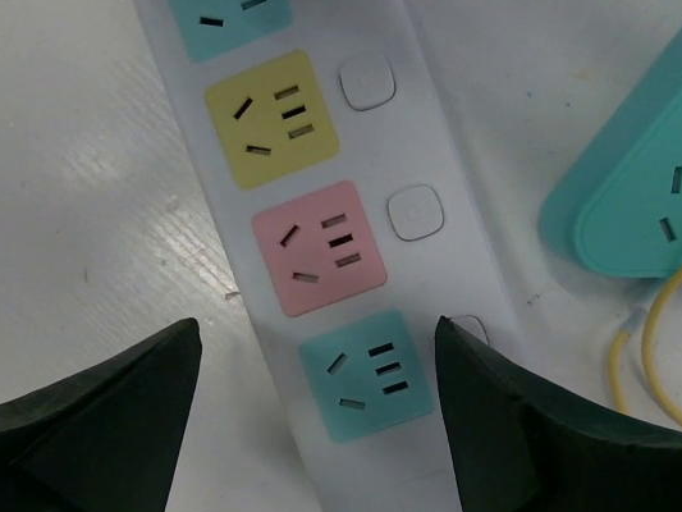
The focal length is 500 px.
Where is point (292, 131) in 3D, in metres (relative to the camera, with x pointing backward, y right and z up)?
(-0.153, -0.015, 0.038)

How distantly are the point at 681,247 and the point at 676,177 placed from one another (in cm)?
2.1

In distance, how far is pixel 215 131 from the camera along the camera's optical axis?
0.508ft

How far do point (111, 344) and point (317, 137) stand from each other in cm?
11.4

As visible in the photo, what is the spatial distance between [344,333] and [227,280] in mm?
56

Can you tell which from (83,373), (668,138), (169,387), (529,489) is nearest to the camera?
(529,489)

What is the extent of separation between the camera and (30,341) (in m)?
0.193

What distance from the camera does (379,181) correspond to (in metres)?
0.152

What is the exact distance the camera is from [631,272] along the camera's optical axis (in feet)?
0.491

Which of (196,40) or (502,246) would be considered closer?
(196,40)

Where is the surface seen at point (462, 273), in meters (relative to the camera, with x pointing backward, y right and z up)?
(-0.152, 0.036, -0.005)

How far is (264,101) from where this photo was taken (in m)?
0.153

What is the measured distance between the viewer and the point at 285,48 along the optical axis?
0.500 feet

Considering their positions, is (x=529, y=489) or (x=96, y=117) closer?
(x=529, y=489)

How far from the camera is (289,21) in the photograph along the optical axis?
15.2 cm

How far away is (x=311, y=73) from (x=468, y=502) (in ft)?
0.403

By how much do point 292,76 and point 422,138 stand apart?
4.3 centimetres

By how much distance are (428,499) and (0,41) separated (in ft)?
0.745

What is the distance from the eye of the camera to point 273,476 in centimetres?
18.7

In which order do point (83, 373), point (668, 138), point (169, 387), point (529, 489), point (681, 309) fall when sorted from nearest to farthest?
point (529, 489), point (83, 373), point (169, 387), point (668, 138), point (681, 309)

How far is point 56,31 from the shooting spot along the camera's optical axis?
18.9cm

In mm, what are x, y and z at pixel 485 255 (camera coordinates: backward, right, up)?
(-152, 43, 0)
